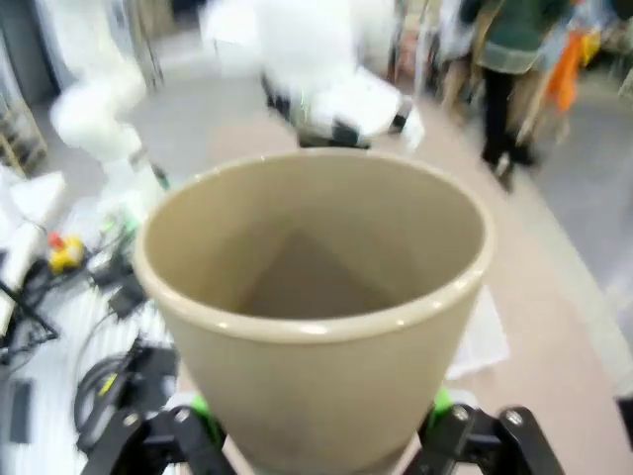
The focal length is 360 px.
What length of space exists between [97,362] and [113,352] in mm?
40

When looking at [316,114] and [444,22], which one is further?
[444,22]

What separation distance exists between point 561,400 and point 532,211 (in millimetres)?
1653

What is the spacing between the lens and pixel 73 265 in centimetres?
70.5

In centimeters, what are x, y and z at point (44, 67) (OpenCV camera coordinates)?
(-368.4, -245.9, 334.4)

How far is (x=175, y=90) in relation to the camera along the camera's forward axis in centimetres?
301.3

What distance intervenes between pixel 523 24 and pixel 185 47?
3.21 meters

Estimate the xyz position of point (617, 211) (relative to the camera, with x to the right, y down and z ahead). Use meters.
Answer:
(1.906, -0.252, 1.708)

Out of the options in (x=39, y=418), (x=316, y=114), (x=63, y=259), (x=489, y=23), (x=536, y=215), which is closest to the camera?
(x=316, y=114)

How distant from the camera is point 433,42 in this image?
7.589 ft

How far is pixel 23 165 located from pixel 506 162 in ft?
12.19

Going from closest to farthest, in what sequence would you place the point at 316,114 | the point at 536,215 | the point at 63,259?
the point at 316,114 < the point at 63,259 < the point at 536,215

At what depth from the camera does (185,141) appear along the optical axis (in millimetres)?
2356

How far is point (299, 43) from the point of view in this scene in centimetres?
28.6

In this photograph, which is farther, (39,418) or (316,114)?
(39,418)

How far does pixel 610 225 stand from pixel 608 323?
2.426ft

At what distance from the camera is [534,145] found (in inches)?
83.90

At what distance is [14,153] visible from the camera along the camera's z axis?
222.1 centimetres

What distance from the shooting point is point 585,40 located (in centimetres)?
161.8

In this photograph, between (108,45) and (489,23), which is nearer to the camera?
(108,45)

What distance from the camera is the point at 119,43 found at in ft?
8.93

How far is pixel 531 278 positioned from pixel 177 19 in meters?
3.81

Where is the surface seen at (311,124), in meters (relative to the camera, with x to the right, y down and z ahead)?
(-0.007, -0.126, 0.344)
